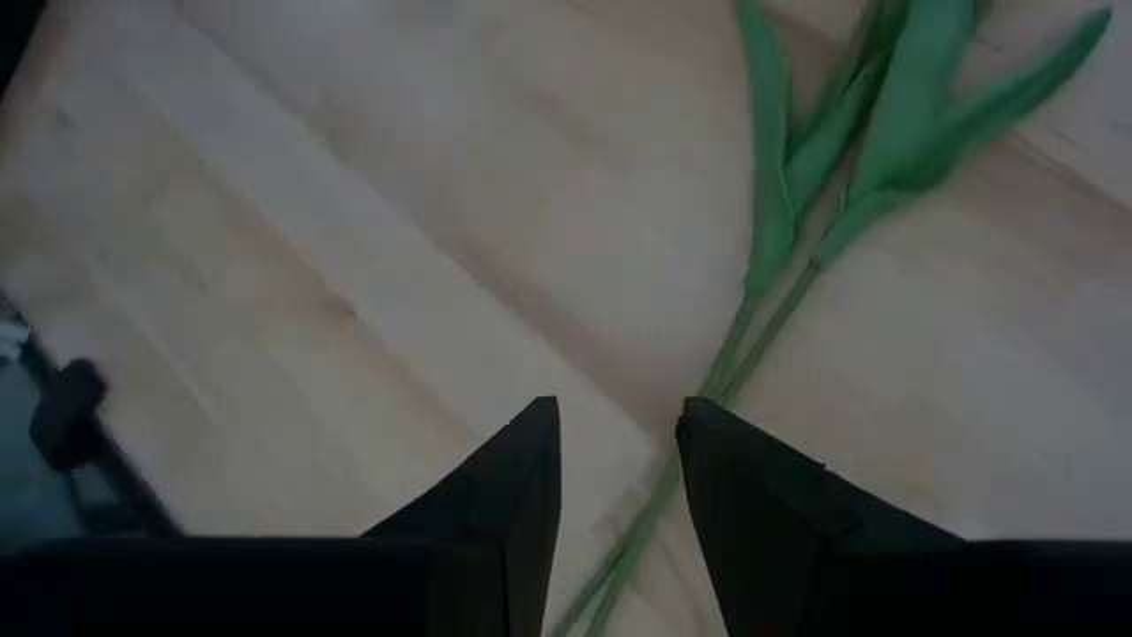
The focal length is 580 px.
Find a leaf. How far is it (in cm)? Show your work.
Position in the image: (910, 108)
Endpoints: (881, 90), (943, 110)
Apparent span = sqrt((943 - 881)**2 + (110 - 90)**2) = 65 px
Physical span ~ 1.9 cm
Depth = focal length * physical span / apparent span = 580 * 1.9 / 65 = 17.0 cm
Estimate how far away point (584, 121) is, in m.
0.209
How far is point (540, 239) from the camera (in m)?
0.215
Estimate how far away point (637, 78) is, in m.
0.203
